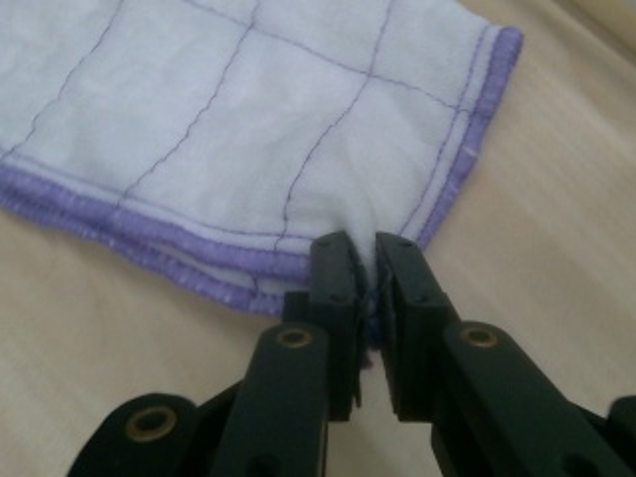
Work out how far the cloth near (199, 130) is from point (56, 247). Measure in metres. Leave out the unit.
0.053
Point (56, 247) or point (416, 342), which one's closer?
point (416, 342)
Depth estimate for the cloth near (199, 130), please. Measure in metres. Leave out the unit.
0.128
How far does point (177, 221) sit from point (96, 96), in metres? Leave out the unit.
0.055
